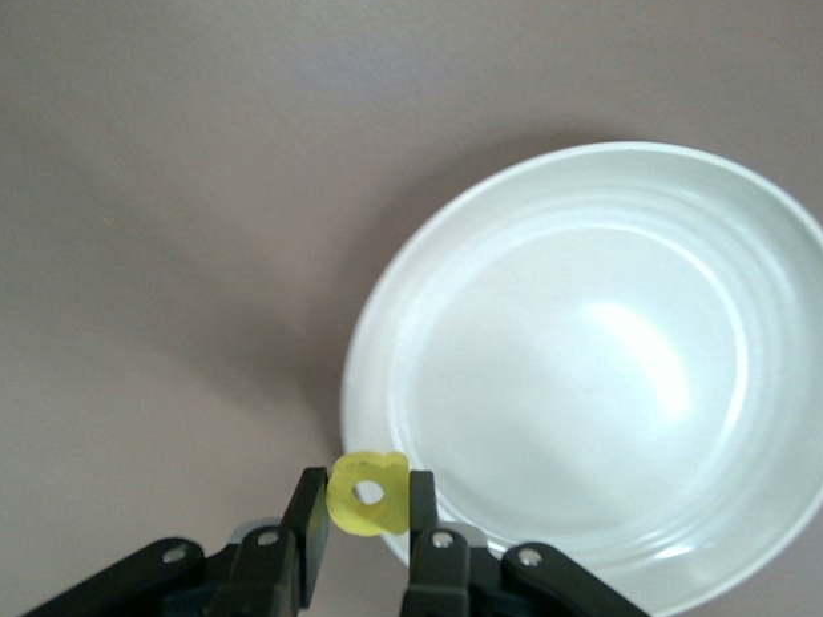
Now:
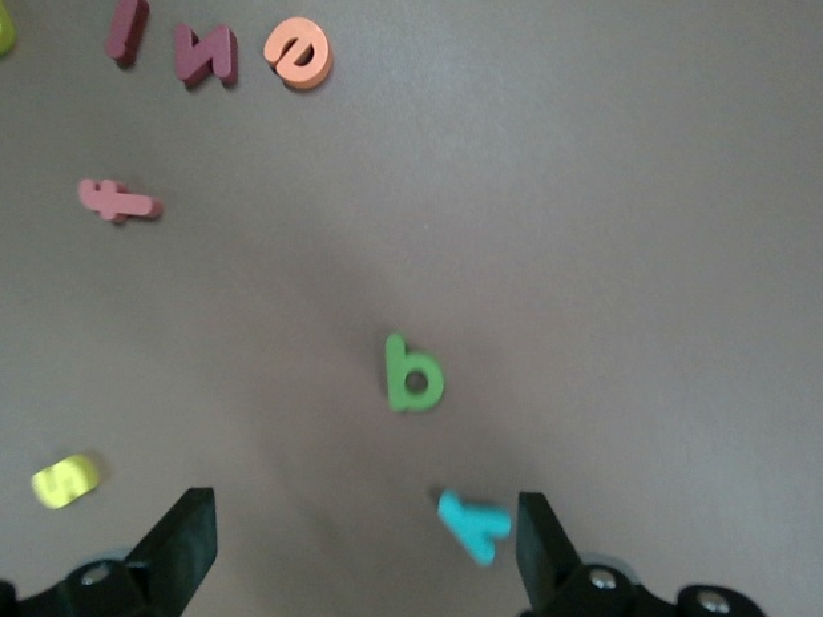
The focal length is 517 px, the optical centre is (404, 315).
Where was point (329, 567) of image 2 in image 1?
out of view
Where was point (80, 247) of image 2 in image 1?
out of view
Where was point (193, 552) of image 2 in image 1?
on the gripper
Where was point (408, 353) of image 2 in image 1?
out of view
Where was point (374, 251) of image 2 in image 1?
out of view
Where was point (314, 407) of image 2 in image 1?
out of view
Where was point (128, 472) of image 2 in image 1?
out of view
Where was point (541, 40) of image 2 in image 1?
out of view
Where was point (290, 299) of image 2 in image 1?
out of view
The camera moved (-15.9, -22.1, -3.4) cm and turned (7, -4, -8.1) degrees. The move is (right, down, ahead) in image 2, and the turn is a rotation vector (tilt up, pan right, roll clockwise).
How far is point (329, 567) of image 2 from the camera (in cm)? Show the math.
In image 1: out of view, so can't triangulate
Depth by eye ≈ 24.3 cm
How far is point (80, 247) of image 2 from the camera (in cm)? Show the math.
In image 1: out of view, so can't triangulate
Depth by eye ≈ 23.3 cm
